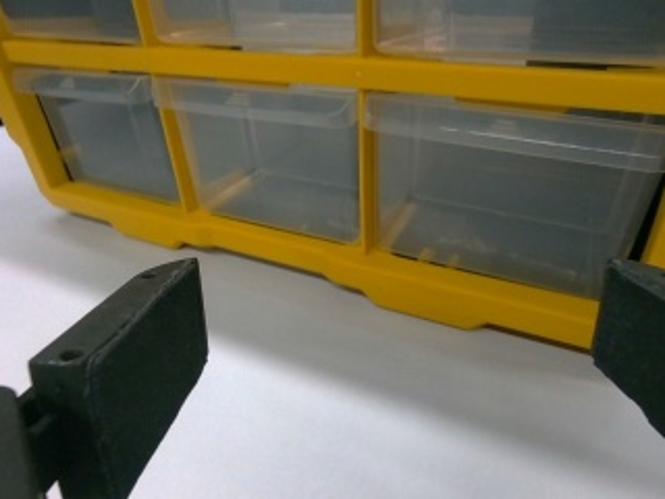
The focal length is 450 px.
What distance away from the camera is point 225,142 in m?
0.247

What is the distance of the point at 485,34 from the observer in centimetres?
15.7

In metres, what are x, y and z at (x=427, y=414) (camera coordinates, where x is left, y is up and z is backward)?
(-0.037, -0.065, -0.175)

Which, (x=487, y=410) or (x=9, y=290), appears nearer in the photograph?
(x=487, y=410)

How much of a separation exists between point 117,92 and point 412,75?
165mm

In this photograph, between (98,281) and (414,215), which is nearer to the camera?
(414,215)

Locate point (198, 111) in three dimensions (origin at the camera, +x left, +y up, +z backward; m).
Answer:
(0.066, 0.068, -0.226)

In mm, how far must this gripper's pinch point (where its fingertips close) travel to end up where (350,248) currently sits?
124

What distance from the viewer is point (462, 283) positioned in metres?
0.205

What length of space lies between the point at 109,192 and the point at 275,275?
143 mm

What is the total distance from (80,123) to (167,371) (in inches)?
10.75

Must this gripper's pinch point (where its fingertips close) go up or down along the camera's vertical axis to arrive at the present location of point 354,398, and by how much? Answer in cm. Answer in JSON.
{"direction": "down", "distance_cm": 5.2}

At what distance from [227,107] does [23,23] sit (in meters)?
0.156

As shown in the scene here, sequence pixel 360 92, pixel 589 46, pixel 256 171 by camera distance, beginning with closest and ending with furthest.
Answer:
pixel 589 46
pixel 360 92
pixel 256 171

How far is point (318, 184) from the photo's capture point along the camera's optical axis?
23.0 centimetres

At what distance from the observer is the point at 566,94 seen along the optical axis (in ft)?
0.486

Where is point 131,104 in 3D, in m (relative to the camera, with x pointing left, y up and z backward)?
(0.114, 0.083, -0.264)

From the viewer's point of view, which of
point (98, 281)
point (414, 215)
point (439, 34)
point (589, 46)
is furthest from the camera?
point (98, 281)

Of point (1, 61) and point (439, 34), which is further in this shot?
point (1, 61)

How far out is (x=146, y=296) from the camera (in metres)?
0.081

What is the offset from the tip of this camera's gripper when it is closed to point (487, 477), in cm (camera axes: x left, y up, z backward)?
(-3.7, -7.0, -4.0)

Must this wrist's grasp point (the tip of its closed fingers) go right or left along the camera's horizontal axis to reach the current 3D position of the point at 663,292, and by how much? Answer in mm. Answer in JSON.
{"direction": "right", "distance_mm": 43}

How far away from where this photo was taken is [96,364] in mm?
64

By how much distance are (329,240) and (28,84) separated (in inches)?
8.37

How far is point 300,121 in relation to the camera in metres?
0.199

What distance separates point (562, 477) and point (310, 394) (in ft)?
0.320

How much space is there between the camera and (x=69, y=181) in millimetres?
335
